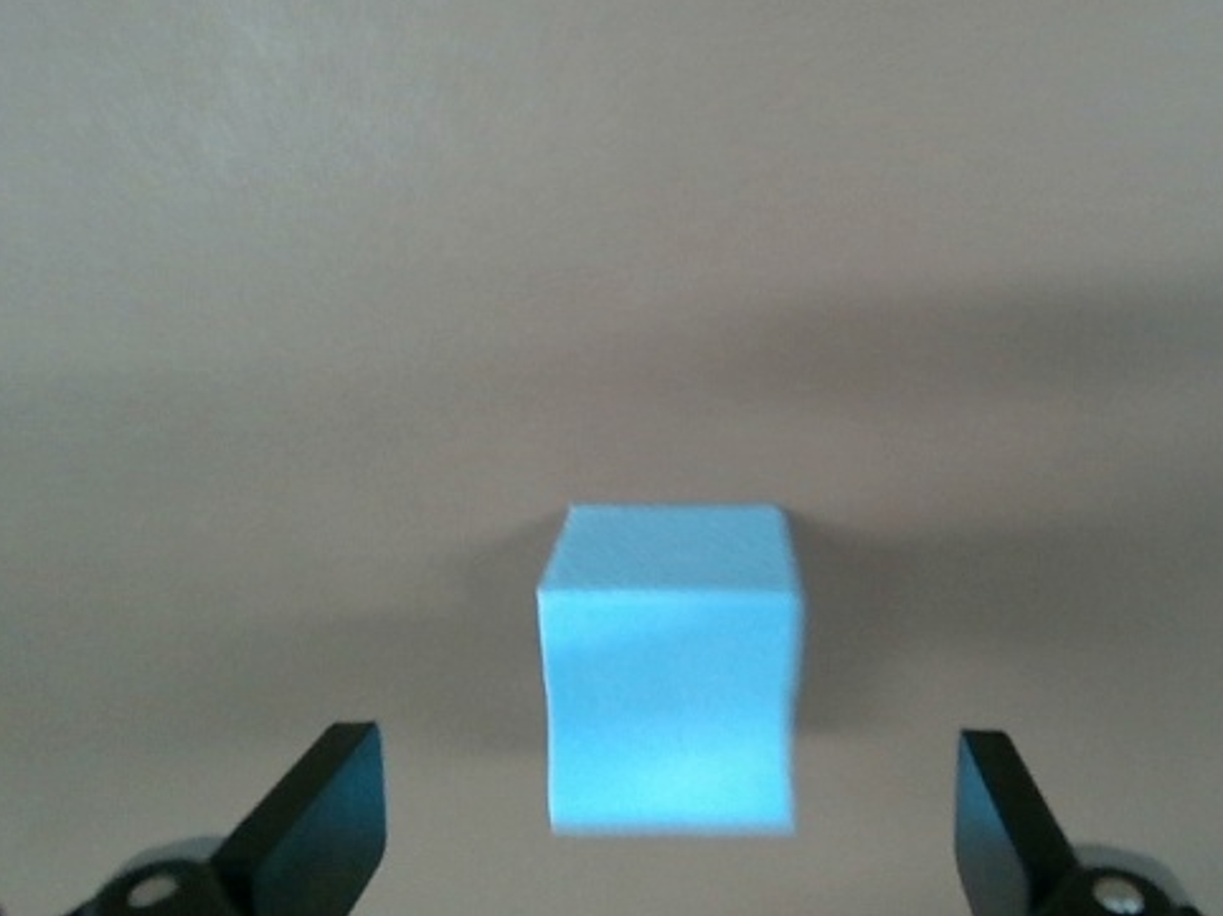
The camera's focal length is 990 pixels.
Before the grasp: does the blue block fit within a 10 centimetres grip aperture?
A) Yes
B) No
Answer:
A) Yes
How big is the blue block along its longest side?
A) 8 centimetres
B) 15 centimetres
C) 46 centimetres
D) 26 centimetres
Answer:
A) 8 centimetres
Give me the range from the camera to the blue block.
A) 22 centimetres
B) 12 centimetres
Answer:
A) 22 centimetres
